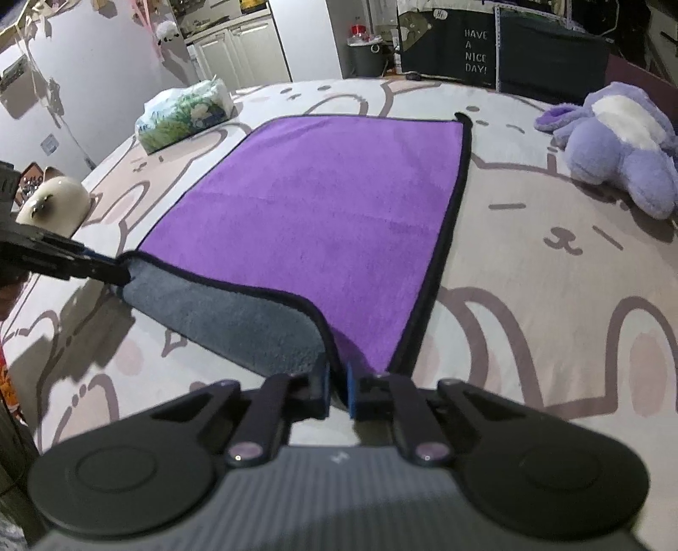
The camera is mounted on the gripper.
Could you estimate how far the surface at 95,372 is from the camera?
It's 21.3 centimetres away.
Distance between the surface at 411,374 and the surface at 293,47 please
I get 237.3 centimetres.
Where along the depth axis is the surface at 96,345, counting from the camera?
The surface at 96,345 sits about 23.1 centimetres away.
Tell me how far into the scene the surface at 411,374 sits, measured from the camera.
That's 17.4 centimetres.
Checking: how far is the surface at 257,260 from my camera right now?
Approximately 24.6 centimetres.
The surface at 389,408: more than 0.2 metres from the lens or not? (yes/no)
No
